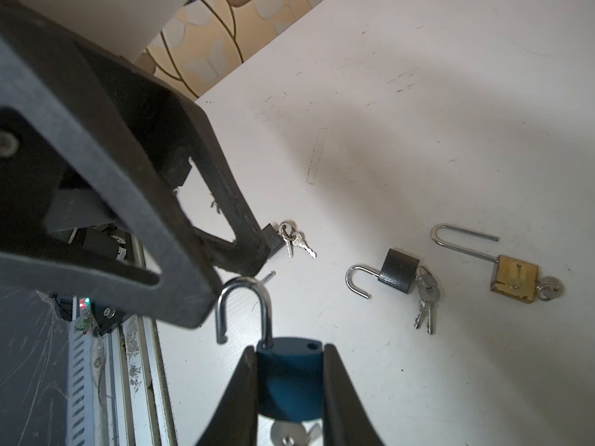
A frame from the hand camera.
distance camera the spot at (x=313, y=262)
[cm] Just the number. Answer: 28.0
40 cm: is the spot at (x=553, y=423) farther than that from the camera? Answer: Nope.
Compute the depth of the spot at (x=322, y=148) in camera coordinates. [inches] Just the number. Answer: 13.6
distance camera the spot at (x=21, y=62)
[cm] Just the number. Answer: 5.0
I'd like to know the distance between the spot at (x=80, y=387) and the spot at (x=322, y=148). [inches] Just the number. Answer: 16.5
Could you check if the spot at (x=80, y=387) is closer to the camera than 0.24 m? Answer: Nope.
